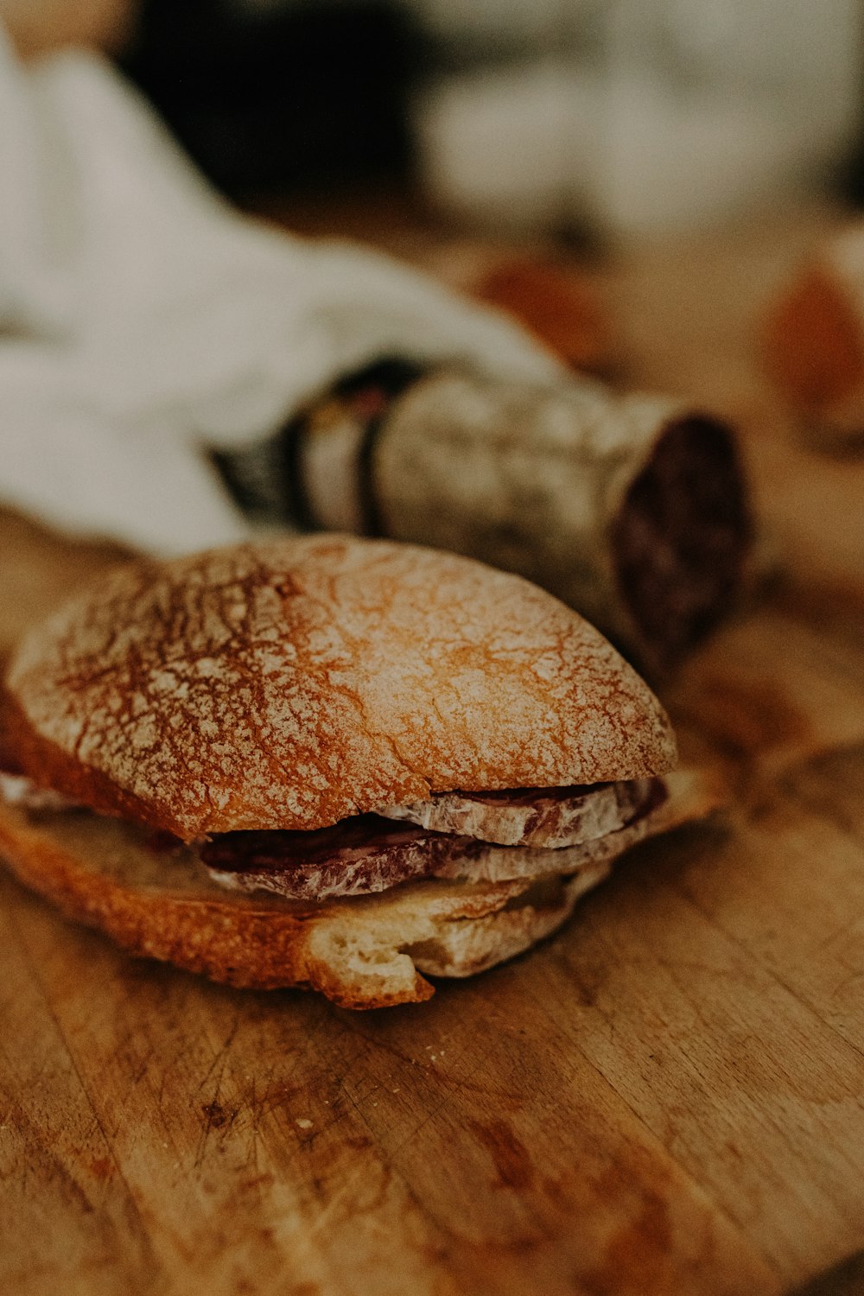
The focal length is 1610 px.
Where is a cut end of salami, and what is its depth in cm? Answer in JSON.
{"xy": [682, 539], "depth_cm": 36.9}
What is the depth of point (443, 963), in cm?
28.9
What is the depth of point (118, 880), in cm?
30.1
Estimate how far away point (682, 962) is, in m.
0.294
